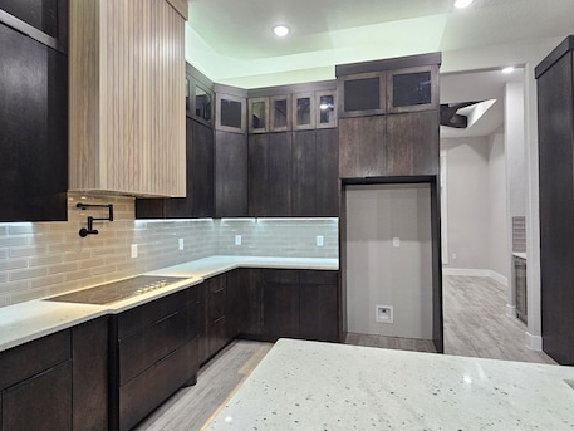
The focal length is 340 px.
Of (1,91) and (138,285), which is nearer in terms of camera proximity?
(1,91)

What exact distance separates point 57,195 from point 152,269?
132 centimetres

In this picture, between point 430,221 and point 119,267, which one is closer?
point 119,267

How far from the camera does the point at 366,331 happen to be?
12.8 ft

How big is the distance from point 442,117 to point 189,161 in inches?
199

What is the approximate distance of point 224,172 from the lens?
3.75m

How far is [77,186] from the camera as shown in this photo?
2122mm

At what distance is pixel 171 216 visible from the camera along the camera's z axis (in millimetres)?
3050

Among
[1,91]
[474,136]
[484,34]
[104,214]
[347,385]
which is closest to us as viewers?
[347,385]

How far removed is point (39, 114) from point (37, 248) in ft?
2.71

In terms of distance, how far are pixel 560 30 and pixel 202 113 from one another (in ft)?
12.0

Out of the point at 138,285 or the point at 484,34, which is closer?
the point at 138,285

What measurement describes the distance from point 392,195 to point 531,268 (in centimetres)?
162

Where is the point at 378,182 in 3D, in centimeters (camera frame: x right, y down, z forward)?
(103, -37, 376)

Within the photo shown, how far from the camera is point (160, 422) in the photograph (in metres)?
2.32

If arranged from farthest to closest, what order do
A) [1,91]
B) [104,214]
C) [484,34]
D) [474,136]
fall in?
1. [474,136]
2. [484,34]
3. [104,214]
4. [1,91]

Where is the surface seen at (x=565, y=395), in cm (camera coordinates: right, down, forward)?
(68, 44, 81)

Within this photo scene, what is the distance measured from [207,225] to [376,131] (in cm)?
223

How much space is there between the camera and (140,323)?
7.16 feet

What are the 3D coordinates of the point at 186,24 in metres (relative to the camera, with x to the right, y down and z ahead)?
(-0.99, -1.89, 3.37)

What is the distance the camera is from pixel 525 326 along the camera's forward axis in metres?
4.16

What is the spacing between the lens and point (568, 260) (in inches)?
112

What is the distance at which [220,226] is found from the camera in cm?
437
